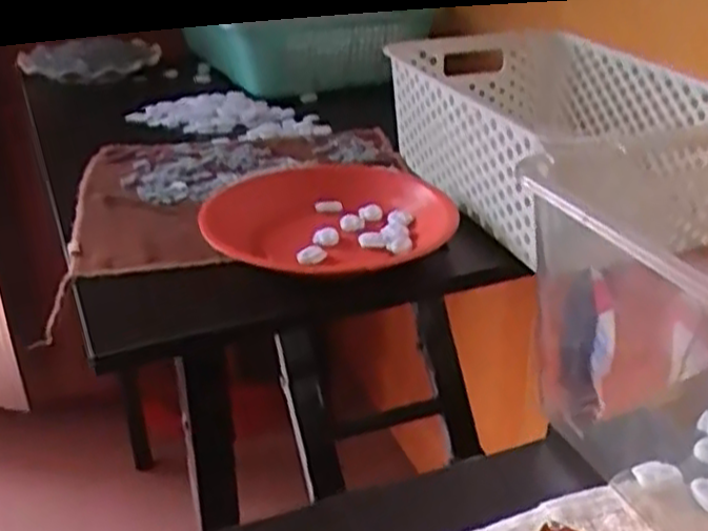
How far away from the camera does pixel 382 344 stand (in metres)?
0.721

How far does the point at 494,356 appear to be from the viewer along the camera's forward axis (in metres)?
0.911

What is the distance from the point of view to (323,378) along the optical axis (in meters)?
0.754

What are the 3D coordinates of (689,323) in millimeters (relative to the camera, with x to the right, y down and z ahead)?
(270, 47, 645)

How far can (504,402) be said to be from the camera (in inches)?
36.57

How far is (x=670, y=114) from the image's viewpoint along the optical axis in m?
0.713

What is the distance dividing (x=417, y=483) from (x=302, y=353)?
1.034 feet

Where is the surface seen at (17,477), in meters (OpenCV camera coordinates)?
(-0.700, 0.442, 1.717)

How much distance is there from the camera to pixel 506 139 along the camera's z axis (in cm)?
59.9

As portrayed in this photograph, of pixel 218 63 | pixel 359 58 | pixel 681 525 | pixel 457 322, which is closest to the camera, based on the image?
pixel 681 525

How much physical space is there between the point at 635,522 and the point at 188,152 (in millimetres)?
655

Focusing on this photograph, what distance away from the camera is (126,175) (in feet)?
2.786

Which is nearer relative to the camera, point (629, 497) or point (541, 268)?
point (629, 497)

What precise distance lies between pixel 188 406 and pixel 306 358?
15.1 cm

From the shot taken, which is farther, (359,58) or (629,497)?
(359,58)

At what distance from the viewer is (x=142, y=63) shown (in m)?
1.364

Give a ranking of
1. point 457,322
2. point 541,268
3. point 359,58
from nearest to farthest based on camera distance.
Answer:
1. point 541,268
2. point 457,322
3. point 359,58

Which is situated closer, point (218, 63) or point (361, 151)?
point (361, 151)

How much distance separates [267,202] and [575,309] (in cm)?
27.5

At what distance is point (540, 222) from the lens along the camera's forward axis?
0.593 m

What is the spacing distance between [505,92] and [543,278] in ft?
1.002

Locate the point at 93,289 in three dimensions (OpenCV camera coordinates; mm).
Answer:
(-203, 19, 639)

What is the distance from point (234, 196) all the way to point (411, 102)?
203 millimetres
